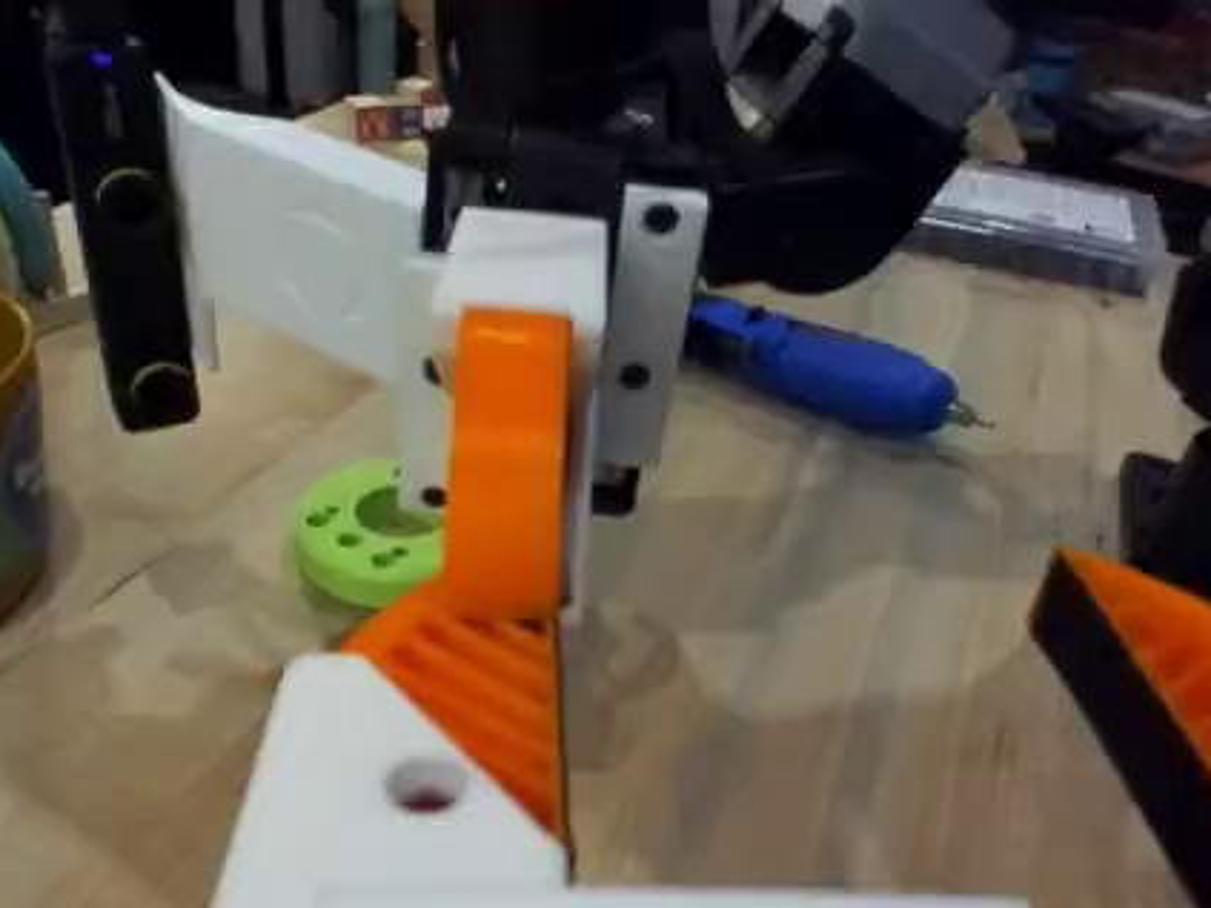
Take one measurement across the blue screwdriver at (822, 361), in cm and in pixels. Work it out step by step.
True size ~ 4.4 cm
Edges: (807, 409), (832, 330)
Size in pixels = sqrt((832 - 807)**2 + (409 - 330)**2) = 83 px
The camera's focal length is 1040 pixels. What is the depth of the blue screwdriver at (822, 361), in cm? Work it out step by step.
Distance = focal length * true size / size in pixels = 1040 * 4.4 / 83 = 55.1 cm
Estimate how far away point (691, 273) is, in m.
0.234
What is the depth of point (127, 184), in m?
0.292
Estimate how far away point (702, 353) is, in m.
0.603
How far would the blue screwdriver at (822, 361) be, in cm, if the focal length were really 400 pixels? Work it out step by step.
Distance = focal length * true size / size in pixels = 400 * 4.4 / 83 = 21.2 cm
